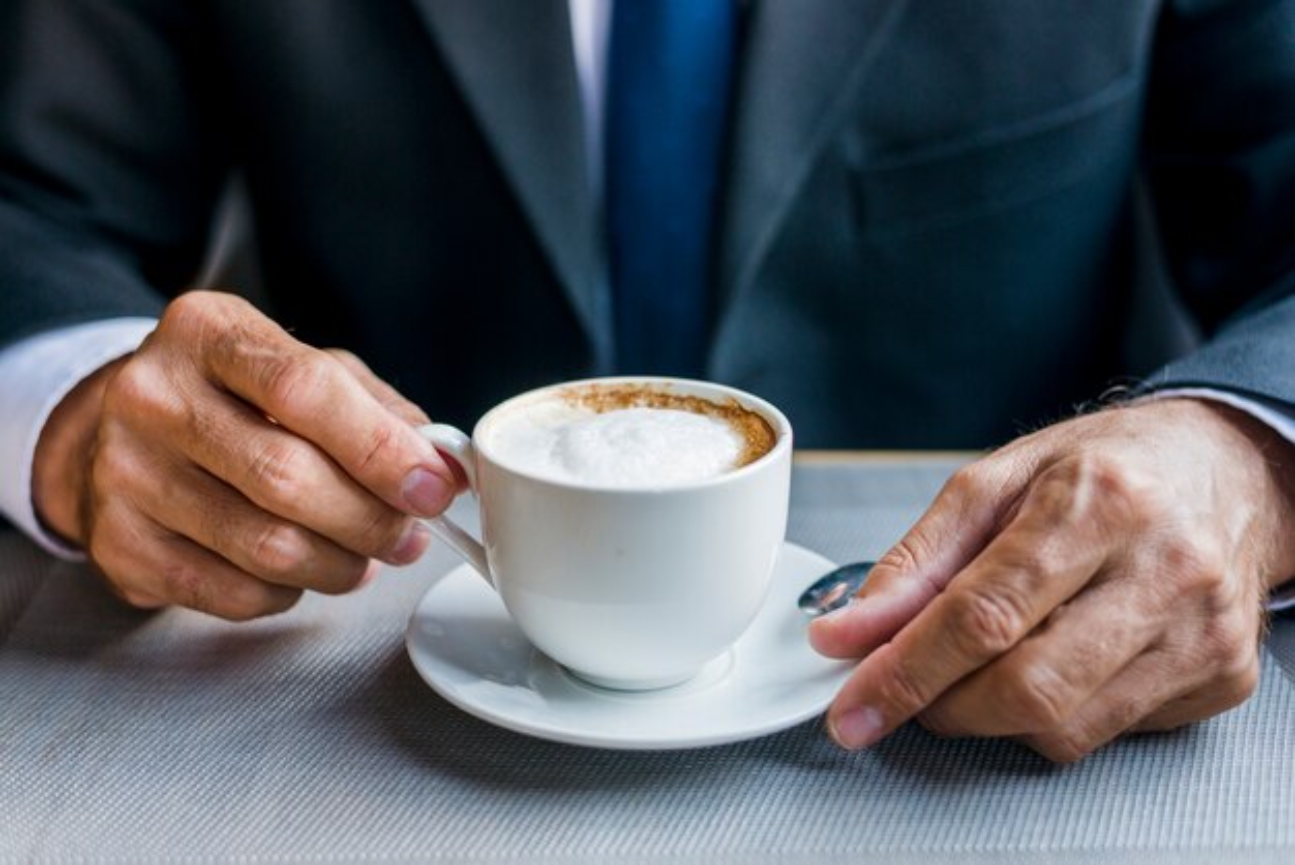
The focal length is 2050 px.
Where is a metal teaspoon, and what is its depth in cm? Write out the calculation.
Position in the image: (834, 588)
Edges: (801, 611), (874, 561)
Apparent size = √((874 - 801)² + (611 - 561)²) = 88 px
Real size ≈ 3.0 cm
Distance from the camera = focal length · real size / apparent size = 2050 · 3.0 / 88 = 69.9 cm
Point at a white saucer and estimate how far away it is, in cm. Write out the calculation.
Position in the image: (625, 719)
Edges: (414, 665), (845, 677)
Apparent size = √((845 - 414)² + (677 - 665)²) = 431 px
Real size ≈ 13.8 cm
Distance from the camera = focal length · real size / apparent size = 2050 · 13.8 / 431 = 65.6 cm
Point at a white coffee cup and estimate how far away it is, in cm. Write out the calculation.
Position in the image: (623, 547)
Edges: (429, 522), (772, 563)
Apparent size = √((772 - 429)² + (563 - 522)²) = 345 px
Real size ≈ 10.6 cm
Distance from the camera = focal length · real size / apparent size = 2050 · 10.6 / 345 = 63.0 cm
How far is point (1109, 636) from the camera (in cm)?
62.3
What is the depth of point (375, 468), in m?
0.665
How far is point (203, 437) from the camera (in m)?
0.693
